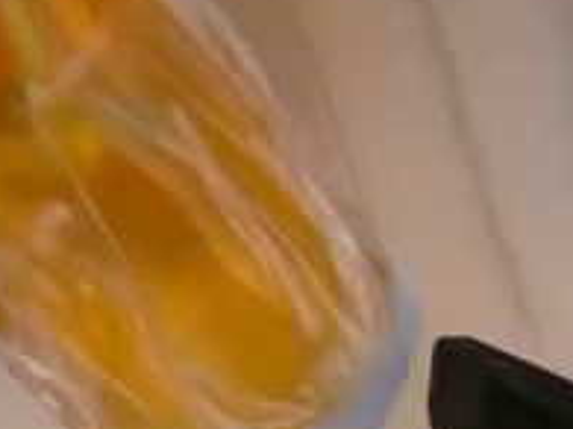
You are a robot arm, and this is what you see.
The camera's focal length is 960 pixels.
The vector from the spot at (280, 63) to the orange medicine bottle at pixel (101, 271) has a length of 38mm.
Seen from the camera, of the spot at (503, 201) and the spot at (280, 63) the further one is the spot at (503, 201).
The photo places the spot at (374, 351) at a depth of 144mm.
